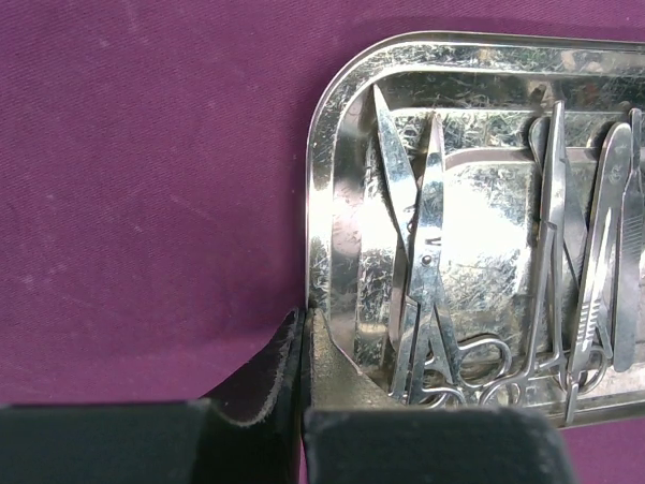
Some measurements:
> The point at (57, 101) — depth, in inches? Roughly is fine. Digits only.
5
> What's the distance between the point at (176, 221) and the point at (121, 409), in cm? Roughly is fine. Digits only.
11
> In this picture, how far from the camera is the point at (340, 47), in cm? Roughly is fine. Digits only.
12
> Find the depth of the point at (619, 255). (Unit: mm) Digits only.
166
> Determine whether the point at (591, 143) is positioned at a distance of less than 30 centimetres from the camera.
Yes
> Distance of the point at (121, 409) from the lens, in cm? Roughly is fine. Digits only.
3
